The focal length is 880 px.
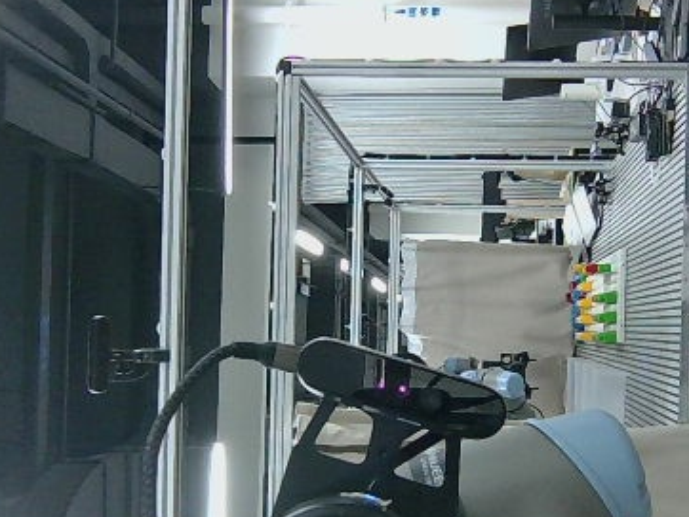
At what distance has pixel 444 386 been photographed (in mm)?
357

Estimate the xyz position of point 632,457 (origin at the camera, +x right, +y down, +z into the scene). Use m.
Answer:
(0.154, 0.106, 0.452)

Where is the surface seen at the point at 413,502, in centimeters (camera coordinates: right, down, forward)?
(3.0, 10.5, 37.0)

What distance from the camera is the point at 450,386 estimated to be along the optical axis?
1.174ft

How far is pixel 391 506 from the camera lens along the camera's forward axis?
370 millimetres

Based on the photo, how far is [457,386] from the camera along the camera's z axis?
0.36m

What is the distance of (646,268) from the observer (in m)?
2.41

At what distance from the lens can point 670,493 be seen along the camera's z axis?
71.25 inches

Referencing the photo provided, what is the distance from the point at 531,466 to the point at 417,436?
9.6 centimetres

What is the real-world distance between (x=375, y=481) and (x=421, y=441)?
0.087 ft

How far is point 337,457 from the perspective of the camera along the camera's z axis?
0.38 metres

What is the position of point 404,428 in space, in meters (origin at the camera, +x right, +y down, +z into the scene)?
(0.025, 0.073, 0.369)

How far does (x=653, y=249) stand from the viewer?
2.30 m

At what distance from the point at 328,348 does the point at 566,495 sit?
165 mm

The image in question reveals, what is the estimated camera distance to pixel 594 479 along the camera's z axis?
1.452 feet
